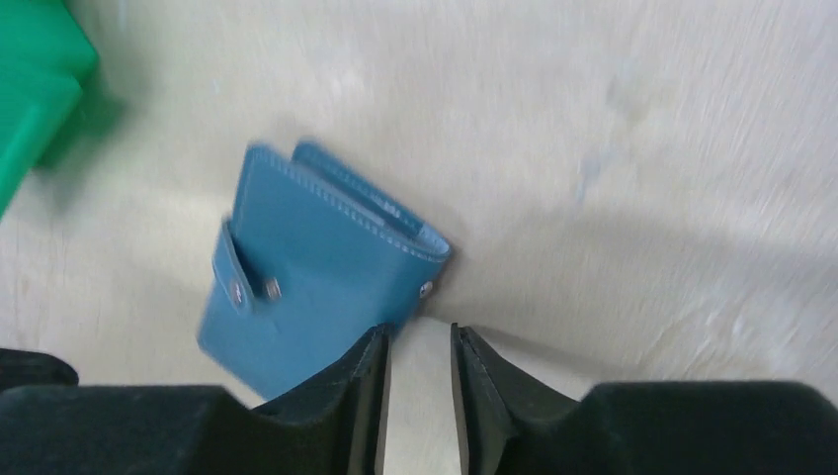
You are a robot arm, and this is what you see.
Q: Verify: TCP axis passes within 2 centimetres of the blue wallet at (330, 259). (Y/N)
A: N
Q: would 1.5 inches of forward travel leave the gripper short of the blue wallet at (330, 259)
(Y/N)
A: N
